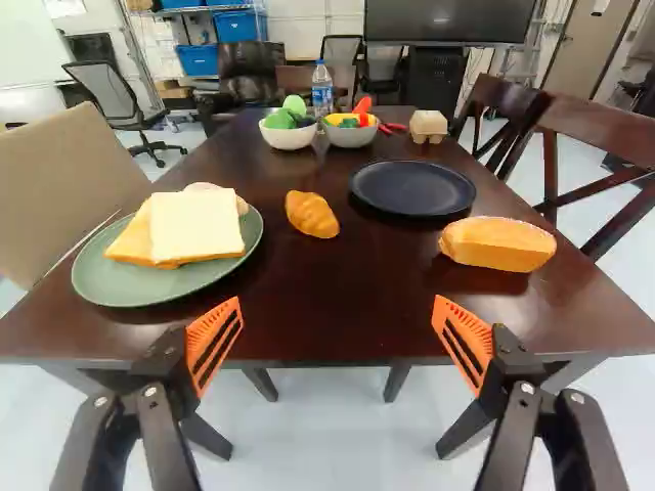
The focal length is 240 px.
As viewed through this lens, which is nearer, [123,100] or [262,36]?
[123,100]

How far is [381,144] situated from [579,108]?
1.594 ft

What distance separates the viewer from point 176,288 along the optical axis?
0.30m

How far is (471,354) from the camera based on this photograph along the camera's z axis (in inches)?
5.13

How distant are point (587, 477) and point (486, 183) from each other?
0.58m

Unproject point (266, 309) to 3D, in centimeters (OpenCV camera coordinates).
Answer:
(-8.4, 6.5, 29.1)

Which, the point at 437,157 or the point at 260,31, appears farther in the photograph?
the point at 260,31

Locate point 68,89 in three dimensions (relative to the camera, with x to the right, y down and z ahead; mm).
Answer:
(-3781, -2333, 3235)

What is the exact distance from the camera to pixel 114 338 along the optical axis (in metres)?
0.26

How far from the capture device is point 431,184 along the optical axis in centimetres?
53.0

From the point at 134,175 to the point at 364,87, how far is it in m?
3.33

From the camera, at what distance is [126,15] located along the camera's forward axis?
2.94 metres

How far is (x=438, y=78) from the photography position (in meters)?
2.97

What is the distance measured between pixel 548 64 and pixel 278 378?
541.1cm

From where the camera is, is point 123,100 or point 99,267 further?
point 123,100

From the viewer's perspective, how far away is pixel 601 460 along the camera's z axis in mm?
76

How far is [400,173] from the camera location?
0.57 m
